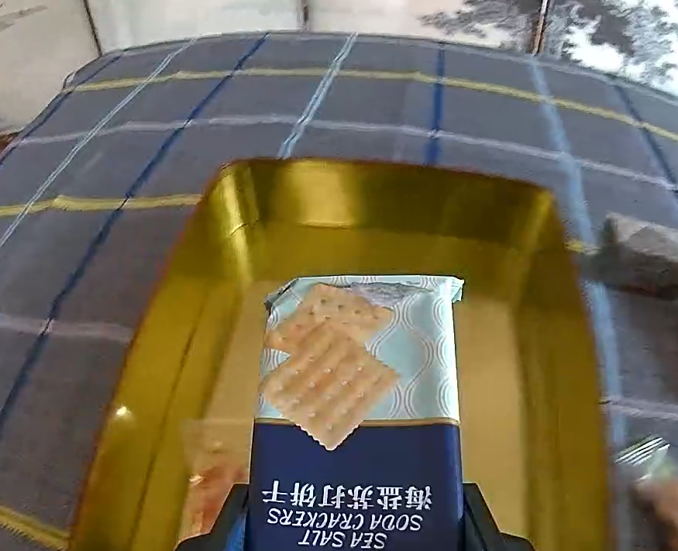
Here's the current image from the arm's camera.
Operator: Tell me the distance from the viewpoint to the small orange wrapped snack at [208, 467]. Give it in cm. No need to be exact. Spell it out.
Robot: seventeen centimetres
Operator: Is point [86, 203] nearer to the camera than the open gold tin at [576, 390], or the other way round?
Robot: the open gold tin at [576, 390]
Operator: Which is nearer to us in this shot, point [373, 317] or point [471, 350]?
Robot: point [373, 317]
Operator: Point [553, 281] vs point [45, 277]: is the first one farther from the camera? (Y/N)
Robot: N
